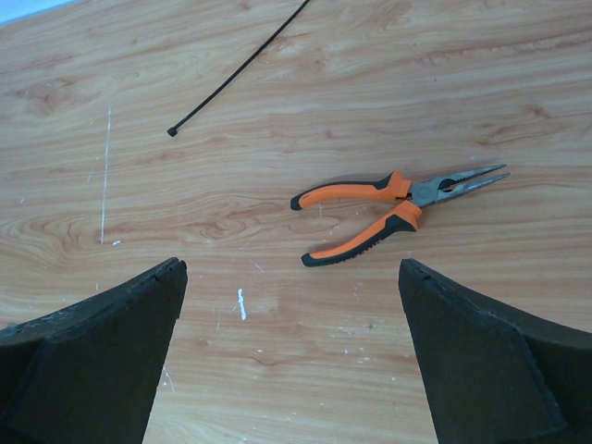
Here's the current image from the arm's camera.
Distance of the point at 304,192 from the lens, in cm?
29.5
Find which of the point at 454,18 and the point at 88,328 lies farther from the camera.
point at 454,18
How much distance separates the camera from the point at 117,346, in cm?
9.4
